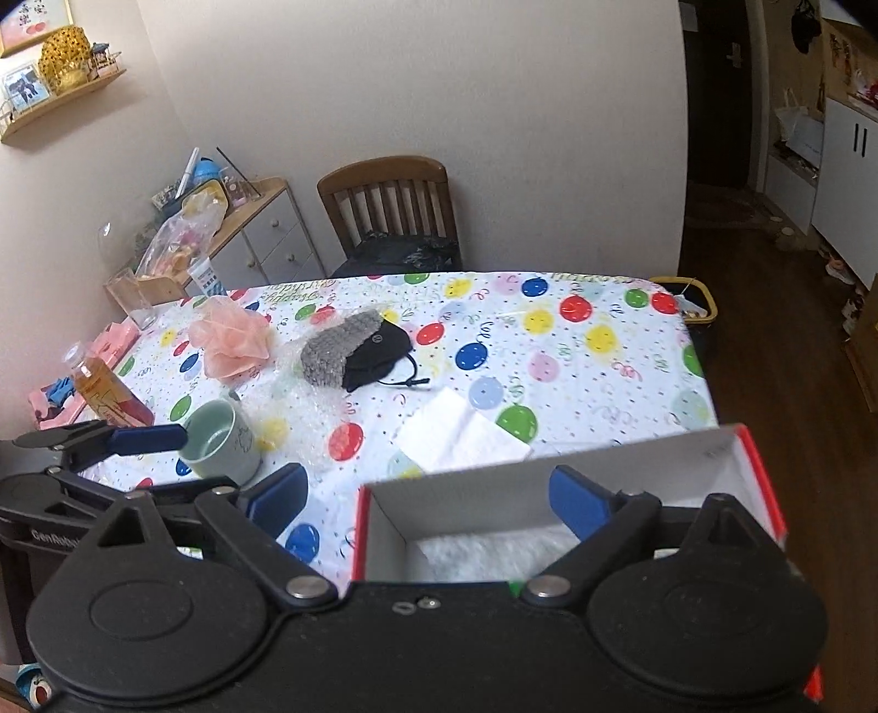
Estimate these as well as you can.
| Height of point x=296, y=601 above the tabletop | 27.0 cm |
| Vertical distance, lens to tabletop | 32.9 cm |
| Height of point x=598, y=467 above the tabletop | 8.5 cm |
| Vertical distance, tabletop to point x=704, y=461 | 6.7 cm |
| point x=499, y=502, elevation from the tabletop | 6.2 cm |
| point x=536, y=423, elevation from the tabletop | 0.0 cm |
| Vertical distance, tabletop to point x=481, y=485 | 8.7 cm |
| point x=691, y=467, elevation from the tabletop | 6.1 cm |
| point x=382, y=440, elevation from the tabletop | 0.0 cm |
